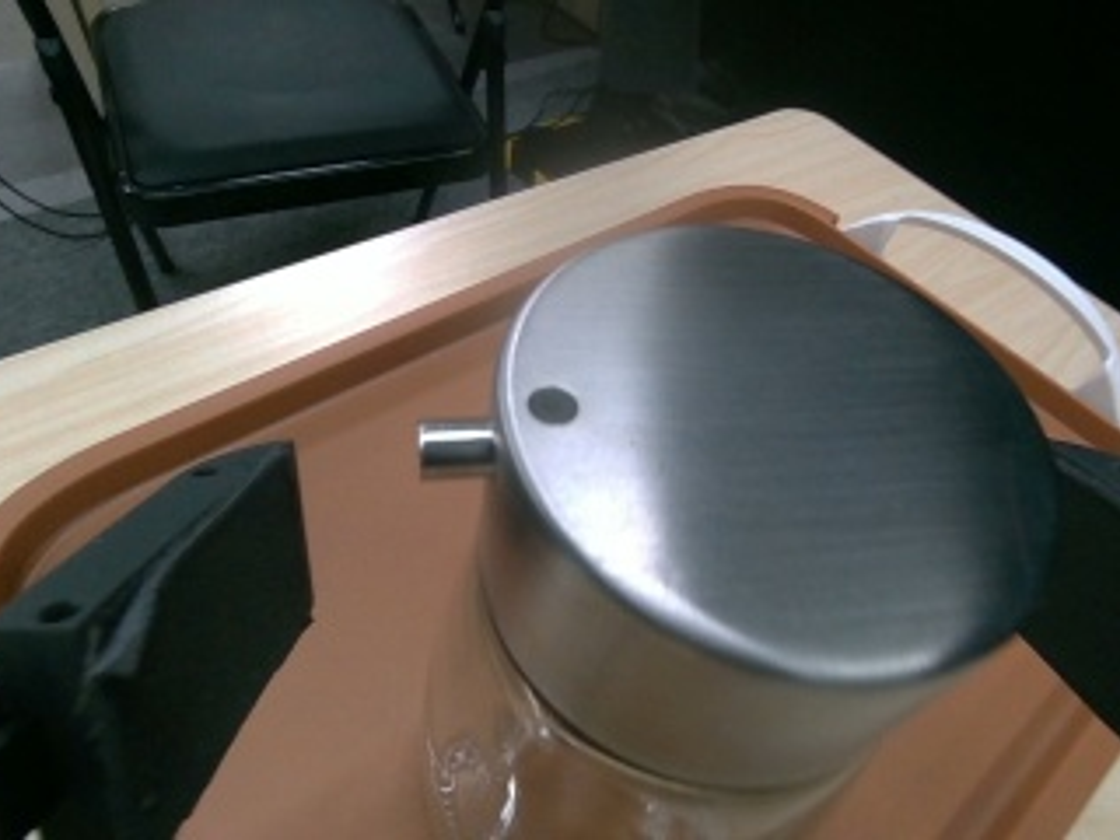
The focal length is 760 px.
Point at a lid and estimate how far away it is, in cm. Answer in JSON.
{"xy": [771, 512], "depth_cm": 5.8}
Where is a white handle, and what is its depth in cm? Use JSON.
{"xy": [1100, 393], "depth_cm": 20.8}
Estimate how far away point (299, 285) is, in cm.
34.1
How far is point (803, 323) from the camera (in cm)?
7.3
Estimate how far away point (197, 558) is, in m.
0.07
